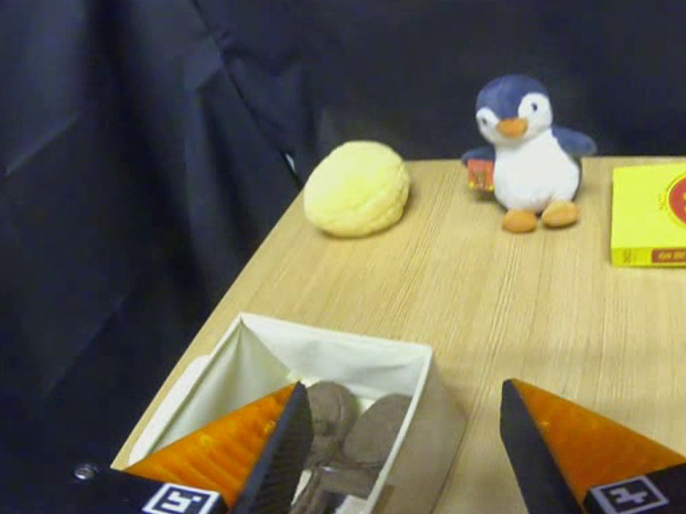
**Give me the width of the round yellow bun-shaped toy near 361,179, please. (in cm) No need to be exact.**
About 16 cm

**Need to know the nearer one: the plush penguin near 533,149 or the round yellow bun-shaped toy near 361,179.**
The plush penguin

